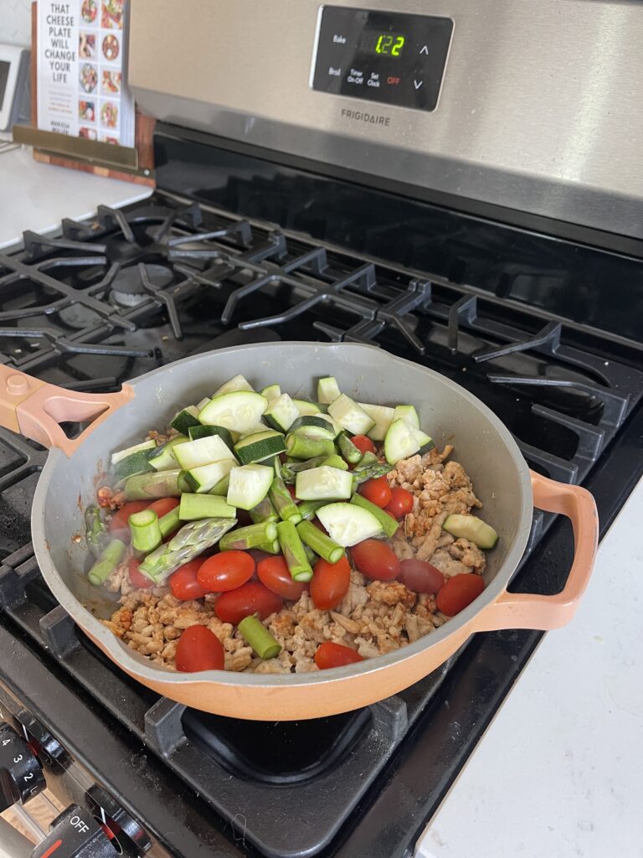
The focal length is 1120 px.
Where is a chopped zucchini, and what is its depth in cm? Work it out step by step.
Pixel: (471, 530)
Endpoints: (445, 520), (497, 540)
Size in the image = sqrt((497 - 445)^2 + (540 - 520)^2) = 56 px
Actual size: about 3.4 cm
Distance = focal length * actual size / size in the image = 1120 * 3.4 / 56 = 68.0 cm
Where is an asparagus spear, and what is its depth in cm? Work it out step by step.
Pixel: (184, 546)
Endpoints: (143, 573), (235, 519)
Size in the image = sqrt((235 - 143)^2 + (573 - 519)^2) = 107 px
Actual size: about 6.3 cm
Distance = focal length * actual size / size in the image = 1120 * 6.3 / 107 = 65.9 cm
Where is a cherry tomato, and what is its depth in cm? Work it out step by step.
Pixel: (247, 602)
Endpoints: (214, 609), (279, 596)
Size in the image = sqrt((279 - 214)^2 + (609 - 596)^2) = 66 px
Actual size: about 3.8 cm
Distance = focal length * actual size / size in the image = 1120 * 3.8 / 66 = 64.5 cm
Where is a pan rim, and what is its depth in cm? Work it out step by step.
Pixel: (312, 677)
Endpoints: (62, 605), (532, 502)
Size in the image = sqrt((532 - 62)^2 + (605 - 502)^2) = 481 px
Actual size: about 23.7 cm
Distance = focal length * actual size / size in the image = 1120 * 23.7 / 481 = 55.2 cm
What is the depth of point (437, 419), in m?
0.755
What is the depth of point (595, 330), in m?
0.921
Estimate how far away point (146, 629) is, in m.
0.628
